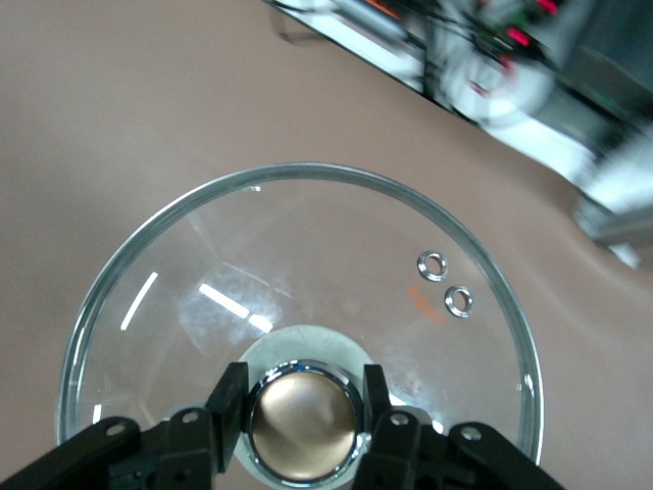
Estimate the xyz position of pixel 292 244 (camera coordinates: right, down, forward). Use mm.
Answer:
(-22, -3, 234)

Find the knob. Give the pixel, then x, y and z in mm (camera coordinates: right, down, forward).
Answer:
(303, 419), at (-9, 58, 136)

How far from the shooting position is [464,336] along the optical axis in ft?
0.769

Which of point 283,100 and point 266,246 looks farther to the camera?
point 283,100

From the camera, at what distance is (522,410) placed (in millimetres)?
204

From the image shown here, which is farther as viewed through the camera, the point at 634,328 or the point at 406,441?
the point at 634,328

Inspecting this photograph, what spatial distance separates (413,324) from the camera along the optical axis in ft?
0.780

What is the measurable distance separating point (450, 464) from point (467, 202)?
0.422 metres

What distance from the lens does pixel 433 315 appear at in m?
0.239

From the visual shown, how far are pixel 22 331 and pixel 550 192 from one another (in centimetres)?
64.6

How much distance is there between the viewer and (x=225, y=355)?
21.9 centimetres

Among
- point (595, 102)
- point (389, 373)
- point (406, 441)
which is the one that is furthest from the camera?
point (595, 102)

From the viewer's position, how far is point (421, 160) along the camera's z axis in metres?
0.491

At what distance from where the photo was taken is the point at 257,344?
0.525 ft

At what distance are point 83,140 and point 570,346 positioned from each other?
63.5 cm

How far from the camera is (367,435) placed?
0.136 m

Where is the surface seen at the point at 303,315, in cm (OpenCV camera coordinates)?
(-1.5, 3.8, 22.7)

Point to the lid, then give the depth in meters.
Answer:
[297, 338], 0.162 meters

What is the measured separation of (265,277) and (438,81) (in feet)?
1.321
